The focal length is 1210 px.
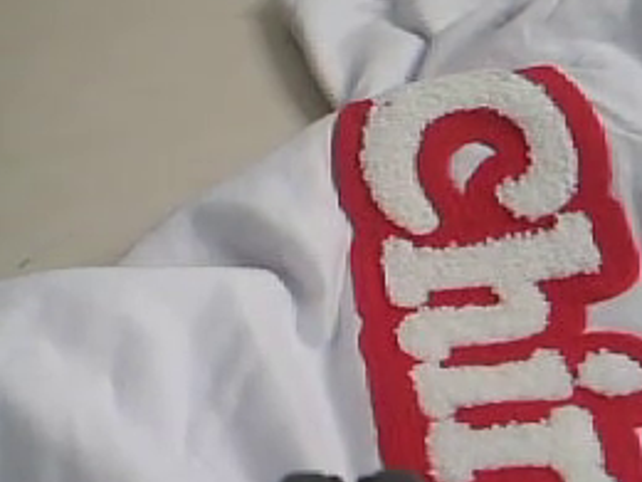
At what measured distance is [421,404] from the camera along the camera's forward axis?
344mm

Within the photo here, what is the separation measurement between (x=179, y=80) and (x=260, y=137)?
59 mm

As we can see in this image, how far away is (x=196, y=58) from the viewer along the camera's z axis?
516 millimetres

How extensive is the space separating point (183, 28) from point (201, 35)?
0.039 ft

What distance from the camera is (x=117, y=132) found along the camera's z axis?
18.97 inches

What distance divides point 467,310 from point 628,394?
0.056 metres

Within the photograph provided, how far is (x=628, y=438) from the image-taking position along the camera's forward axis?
0.327 m

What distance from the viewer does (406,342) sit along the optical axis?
0.363 m

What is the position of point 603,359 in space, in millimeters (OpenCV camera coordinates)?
(81, 34, 349)

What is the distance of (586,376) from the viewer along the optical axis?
34.5 cm

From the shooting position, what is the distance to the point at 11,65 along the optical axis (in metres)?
0.530

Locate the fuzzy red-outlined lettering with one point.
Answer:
[507,325]

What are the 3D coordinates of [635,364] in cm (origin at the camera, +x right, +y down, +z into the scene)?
(9.0, 3.5, 34.7)

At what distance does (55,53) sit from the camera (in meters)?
0.535

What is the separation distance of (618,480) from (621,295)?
0.070 m
